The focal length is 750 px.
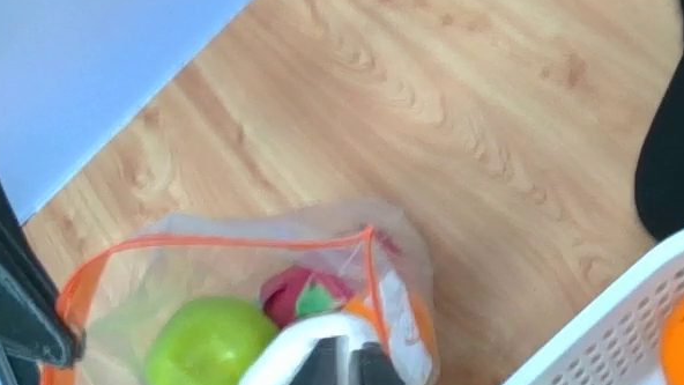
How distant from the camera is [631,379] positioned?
403 mm

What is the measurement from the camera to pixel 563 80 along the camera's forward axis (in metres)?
0.520

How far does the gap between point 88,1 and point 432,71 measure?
310mm

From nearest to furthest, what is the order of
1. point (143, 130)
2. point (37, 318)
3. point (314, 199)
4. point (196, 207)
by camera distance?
1. point (37, 318)
2. point (314, 199)
3. point (196, 207)
4. point (143, 130)

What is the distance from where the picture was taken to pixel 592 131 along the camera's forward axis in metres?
0.494

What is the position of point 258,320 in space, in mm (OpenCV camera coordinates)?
(-45, 68, 393)

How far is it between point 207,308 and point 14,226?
0.440 feet

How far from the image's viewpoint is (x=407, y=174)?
541 mm

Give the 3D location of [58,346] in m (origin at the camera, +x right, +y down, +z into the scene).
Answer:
(-0.104, 0.056, 0.268)

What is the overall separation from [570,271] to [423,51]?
0.214 metres

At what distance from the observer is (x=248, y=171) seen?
1.990 feet

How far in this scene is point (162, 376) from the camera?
1.231ft

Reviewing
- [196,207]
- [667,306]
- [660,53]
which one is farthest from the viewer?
[196,207]

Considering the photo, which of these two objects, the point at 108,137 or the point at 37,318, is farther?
the point at 108,137

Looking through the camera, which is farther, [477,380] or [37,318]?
[477,380]

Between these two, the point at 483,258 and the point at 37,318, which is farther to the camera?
the point at 483,258

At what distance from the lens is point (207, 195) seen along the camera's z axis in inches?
24.18

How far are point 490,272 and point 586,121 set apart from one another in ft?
0.392

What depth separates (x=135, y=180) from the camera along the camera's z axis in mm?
658

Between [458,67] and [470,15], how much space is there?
0.046 m

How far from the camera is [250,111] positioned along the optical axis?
63.3cm

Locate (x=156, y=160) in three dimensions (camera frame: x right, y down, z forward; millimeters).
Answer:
(-161, -27, 657)

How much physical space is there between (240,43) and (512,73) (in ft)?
0.831
